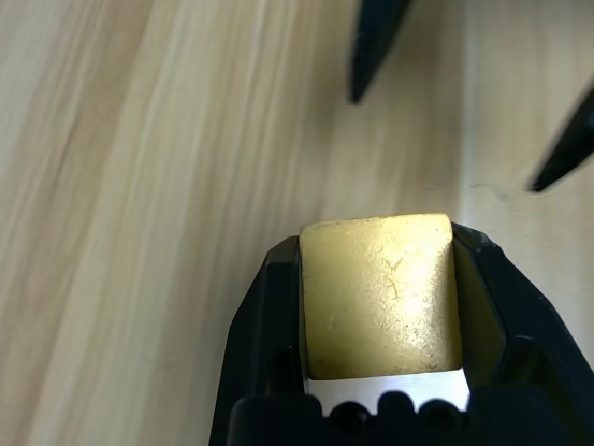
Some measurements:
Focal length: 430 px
Prompt: Depth estimate for the yellow block located at x=379, y=296, please.
Response: 105 millimetres

Prompt: Need to know the nearer one: the point at x=357, y=311 or the point at x=102, y=252.
Response: the point at x=357, y=311

Prompt: If I'm looking through this camera, how far away is the point at x=376, y=274?
Response: 106 millimetres

Prompt: Which is further into the scene, the point at x=342, y=0 or the point at x=147, y=414?
Response: the point at x=342, y=0

